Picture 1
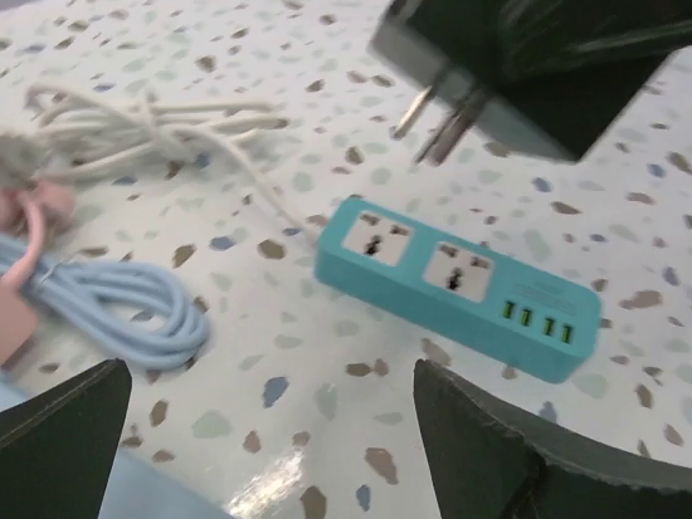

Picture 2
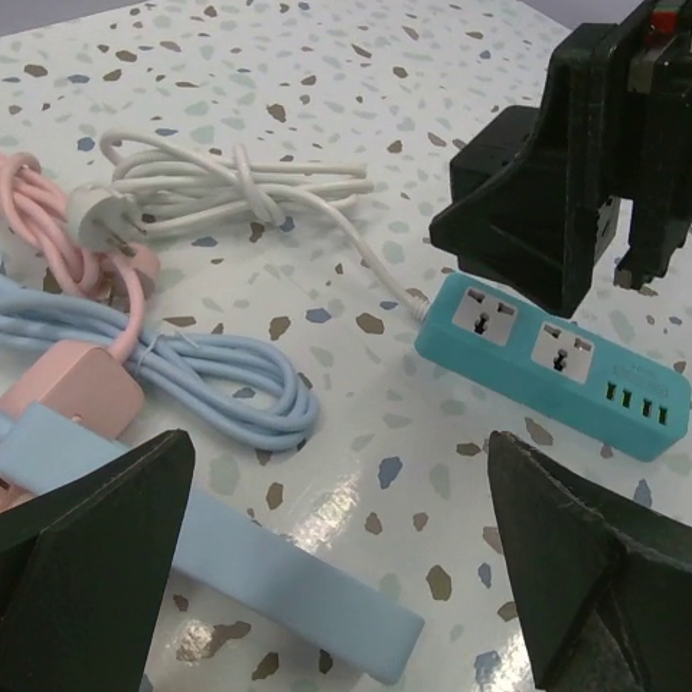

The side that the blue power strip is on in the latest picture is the right.
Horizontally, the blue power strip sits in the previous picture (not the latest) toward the right.
